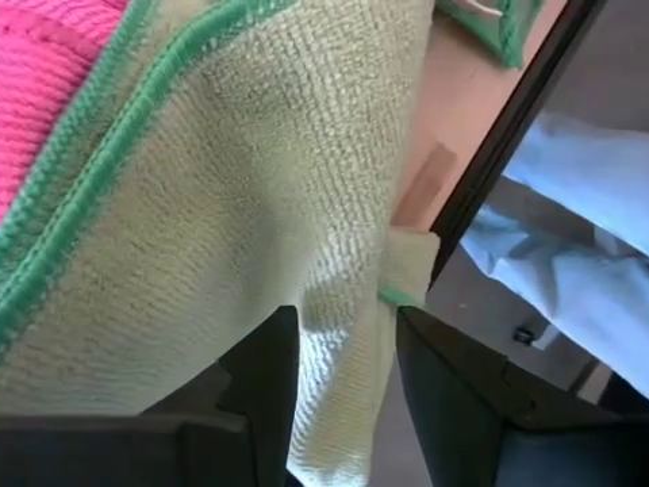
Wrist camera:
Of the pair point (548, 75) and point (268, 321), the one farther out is point (548, 75).
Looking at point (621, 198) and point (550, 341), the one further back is point (550, 341).
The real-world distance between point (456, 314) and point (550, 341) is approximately 16 in.
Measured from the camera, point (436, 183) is 9 in away.
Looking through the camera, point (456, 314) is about 52 in away.
